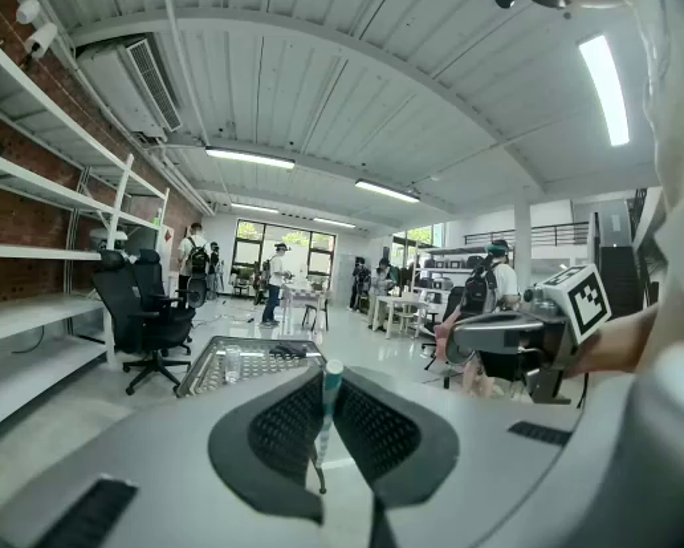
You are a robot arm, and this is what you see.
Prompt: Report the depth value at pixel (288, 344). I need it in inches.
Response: 43.3 inches.

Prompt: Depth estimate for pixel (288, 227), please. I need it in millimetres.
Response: 5283 millimetres.

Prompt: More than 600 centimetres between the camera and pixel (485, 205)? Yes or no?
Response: No.

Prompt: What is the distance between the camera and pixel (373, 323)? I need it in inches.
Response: 168.5 inches.

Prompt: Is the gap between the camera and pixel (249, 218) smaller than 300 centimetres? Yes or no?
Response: No.

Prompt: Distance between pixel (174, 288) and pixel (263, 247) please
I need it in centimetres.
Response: 259.8 centimetres.

